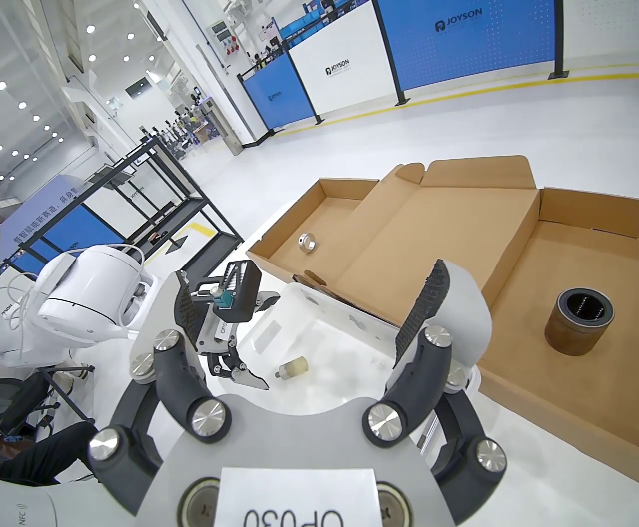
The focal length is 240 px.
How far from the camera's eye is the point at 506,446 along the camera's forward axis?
0.238 m

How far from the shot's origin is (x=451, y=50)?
6.728ft

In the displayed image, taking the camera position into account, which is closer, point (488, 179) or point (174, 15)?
point (488, 179)

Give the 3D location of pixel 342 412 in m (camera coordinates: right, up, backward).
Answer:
(0.010, -0.039, -0.060)

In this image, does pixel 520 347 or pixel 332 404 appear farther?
pixel 332 404

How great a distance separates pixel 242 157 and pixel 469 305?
4.834 meters

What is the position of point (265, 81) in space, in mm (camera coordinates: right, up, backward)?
(-609, 2789, -3684)

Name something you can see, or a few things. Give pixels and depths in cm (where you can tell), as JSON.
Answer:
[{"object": "dark cylindrical bushing", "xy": [576, 321]}, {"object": "metal stud", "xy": [293, 369], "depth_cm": 40.1}, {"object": "silver ring", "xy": [305, 241]}]

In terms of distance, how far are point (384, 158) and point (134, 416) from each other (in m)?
2.384

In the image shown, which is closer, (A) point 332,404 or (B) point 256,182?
(A) point 332,404

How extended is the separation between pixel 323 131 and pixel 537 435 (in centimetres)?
367.9

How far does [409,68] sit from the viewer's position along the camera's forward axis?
7.879ft

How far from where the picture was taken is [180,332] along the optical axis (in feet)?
0.285

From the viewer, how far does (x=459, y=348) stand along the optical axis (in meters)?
0.083

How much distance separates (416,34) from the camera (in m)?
2.121

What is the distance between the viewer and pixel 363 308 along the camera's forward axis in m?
0.384

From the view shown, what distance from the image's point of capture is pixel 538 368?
26.7 centimetres

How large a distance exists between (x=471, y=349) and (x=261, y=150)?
179.44 inches
